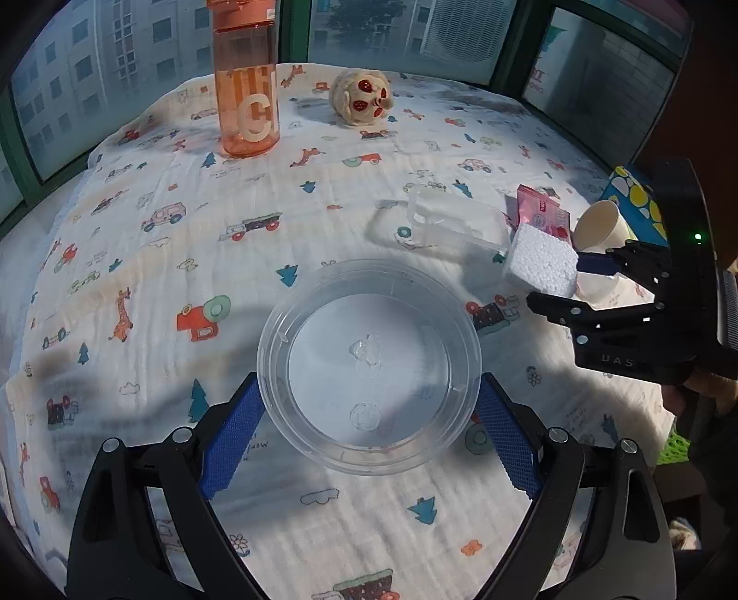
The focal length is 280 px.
Q1. For this photo, is the spot at pixel (415,190) or the table located at (139,259) closer to the camera? Answer in a sentence.
A1. Depth-wise, of the spot at pixel (415,190) and the table located at (139,259), the nearer is the table located at (139,259).

Q2. What's the range from the camera to the spot at pixel (295,475)? Answer in a sentence.
A2. Judging by eye, the spot at pixel (295,475) is 0.131 m from the camera.

Q3. How much distance separates the camera from the spot at pixel (442,250)? Answer in a sentence.
A3. Looking through the camera, the spot at pixel (442,250) is about 0.233 m away.

Q4. What's the difference between how far the spot at pixel (219,312) is and how far the spot at pixel (475,457) is from the camera? Answer in a sentence.
A4. From the camera, the spot at pixel (219,312) is more distant than the spot at pixel (475,457) by 0.032 m.

Q5. I'd like to know which is nearer the camera: the spot at pixel (246,143) or the spot at pixel (587,347). Answer in a sentence.
A5. For the spot at pixel (246,143) versus the spot at pixel (587,347), closer to the camera is the spot at pixel (587,347).

Q6. Estimate the real-world distance between the table located at (139,259) and the spot at pixel (219,312). Answer in a sentence.
A6. The spot at pixel (219,312) lies at a distance from the table located at (139,259) of about 0.113 m.

